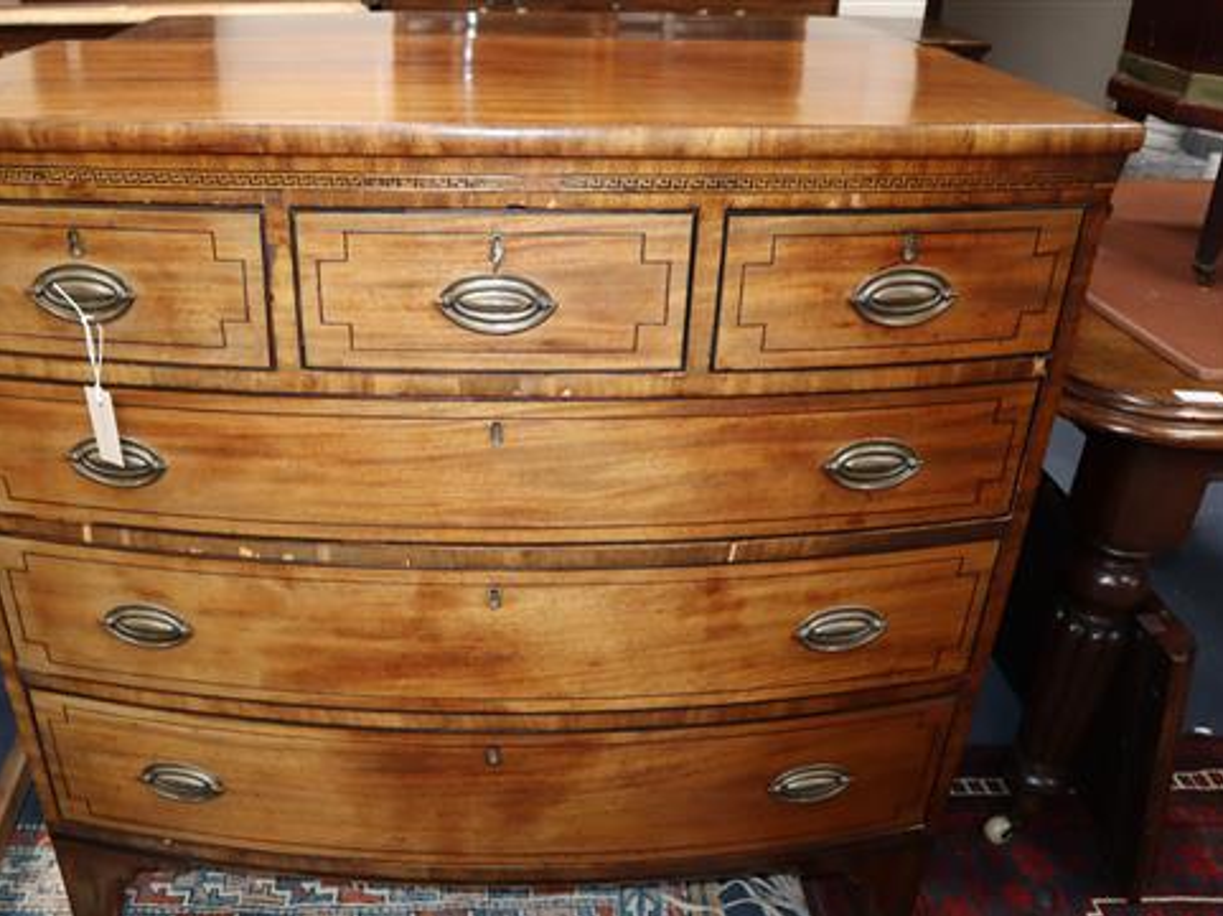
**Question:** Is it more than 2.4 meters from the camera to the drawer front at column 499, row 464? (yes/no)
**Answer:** no

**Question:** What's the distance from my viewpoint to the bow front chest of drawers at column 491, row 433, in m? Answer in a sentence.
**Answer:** The depth is 1.48 meters.

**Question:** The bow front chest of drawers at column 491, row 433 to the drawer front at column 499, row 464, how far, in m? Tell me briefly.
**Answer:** 0.03 meters

